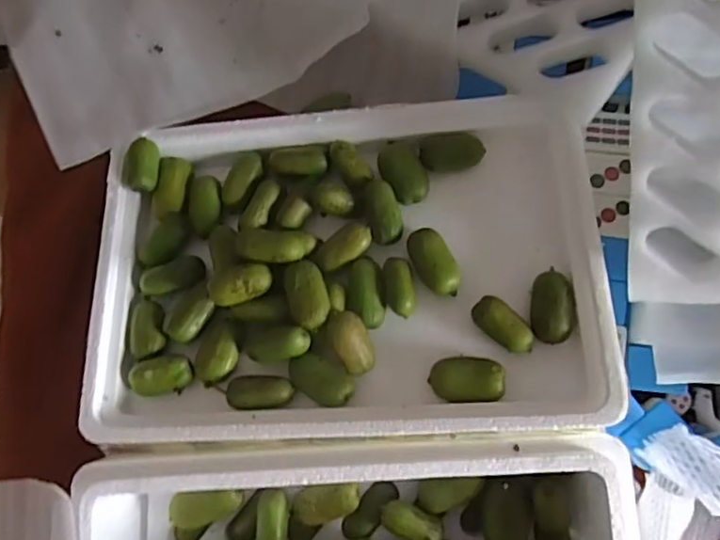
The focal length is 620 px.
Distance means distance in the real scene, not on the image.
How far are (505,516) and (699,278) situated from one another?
19.2cm

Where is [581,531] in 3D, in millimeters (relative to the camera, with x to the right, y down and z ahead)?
(146, 172, 408)

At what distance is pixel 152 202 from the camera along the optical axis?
0.465 meters

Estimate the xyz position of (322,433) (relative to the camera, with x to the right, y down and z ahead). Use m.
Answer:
(-0.023, 0.101, 0.380)

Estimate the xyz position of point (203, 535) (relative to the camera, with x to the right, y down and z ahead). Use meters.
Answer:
(-0.109, 0.185, 0.428)

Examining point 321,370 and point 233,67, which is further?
point 233,67

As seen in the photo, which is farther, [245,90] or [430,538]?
[245,90]

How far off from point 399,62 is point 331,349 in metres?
0.227

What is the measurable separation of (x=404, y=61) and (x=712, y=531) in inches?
15.96

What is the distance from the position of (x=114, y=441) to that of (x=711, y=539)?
0.415 m

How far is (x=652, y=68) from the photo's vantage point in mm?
321

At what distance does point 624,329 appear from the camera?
1.428 feet

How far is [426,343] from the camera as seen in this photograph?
1.372ft

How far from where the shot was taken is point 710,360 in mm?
397

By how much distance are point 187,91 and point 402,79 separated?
16.9 centimetres

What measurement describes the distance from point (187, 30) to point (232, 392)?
29.4 centimetres

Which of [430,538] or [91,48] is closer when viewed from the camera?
[430,538]

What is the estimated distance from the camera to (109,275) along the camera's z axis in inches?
17.05

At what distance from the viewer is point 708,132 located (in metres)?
0.329

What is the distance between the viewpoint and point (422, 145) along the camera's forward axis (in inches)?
17.80

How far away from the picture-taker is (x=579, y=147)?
1.362ft
